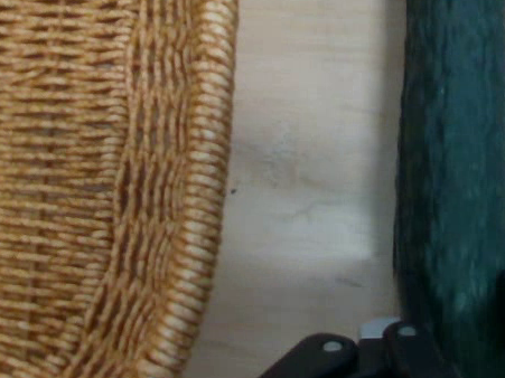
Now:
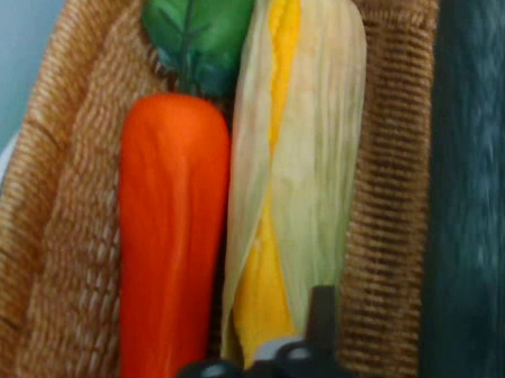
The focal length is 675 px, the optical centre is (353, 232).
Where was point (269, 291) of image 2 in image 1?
out of view
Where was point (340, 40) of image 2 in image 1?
out of view
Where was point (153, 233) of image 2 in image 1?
out of view
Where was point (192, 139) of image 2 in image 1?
out of view
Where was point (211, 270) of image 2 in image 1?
out of view
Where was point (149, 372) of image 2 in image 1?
out of view
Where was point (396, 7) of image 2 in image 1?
out of view
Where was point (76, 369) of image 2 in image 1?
out of view
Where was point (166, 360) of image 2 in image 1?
out of view
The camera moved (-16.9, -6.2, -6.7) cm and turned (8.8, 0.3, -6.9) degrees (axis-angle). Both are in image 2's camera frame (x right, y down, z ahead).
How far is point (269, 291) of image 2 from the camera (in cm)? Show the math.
Match in image 1: out of view, so can't triangulate
Estimated depth ≈ 25.8 cm
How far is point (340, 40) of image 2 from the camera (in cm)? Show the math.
Match in image 1: out of view, so can't triangulate
Estimated depth ≈ 28.3 cm
